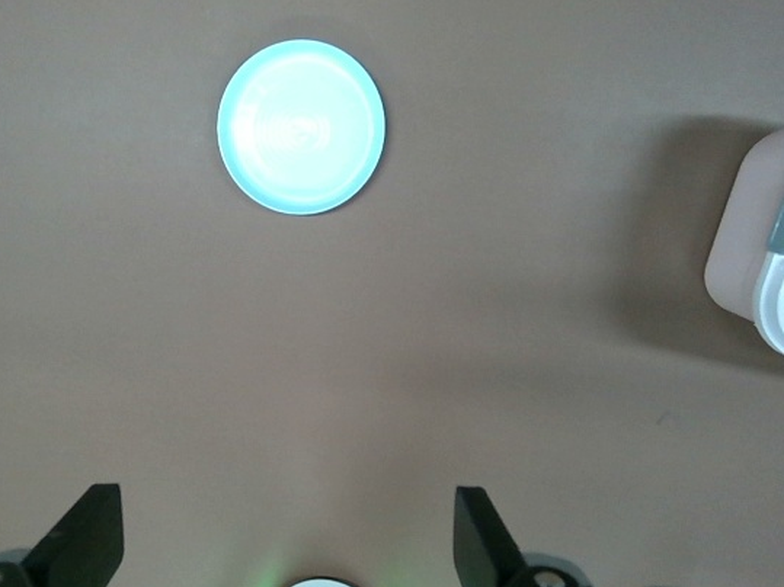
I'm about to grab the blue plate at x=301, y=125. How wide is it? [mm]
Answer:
184
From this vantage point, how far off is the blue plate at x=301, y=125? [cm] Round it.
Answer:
62
